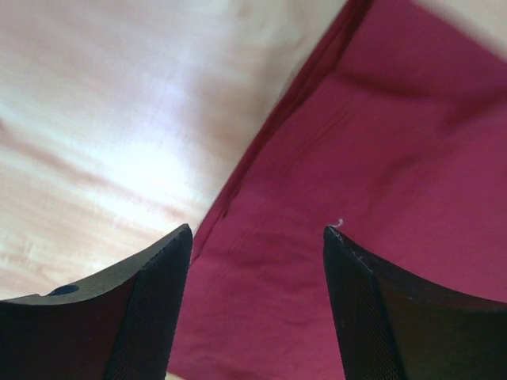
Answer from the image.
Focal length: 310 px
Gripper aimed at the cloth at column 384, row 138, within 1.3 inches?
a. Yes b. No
b

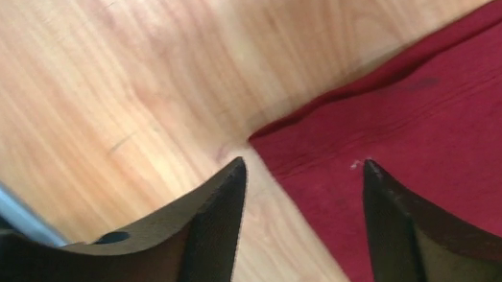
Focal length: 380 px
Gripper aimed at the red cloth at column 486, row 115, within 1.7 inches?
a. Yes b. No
b

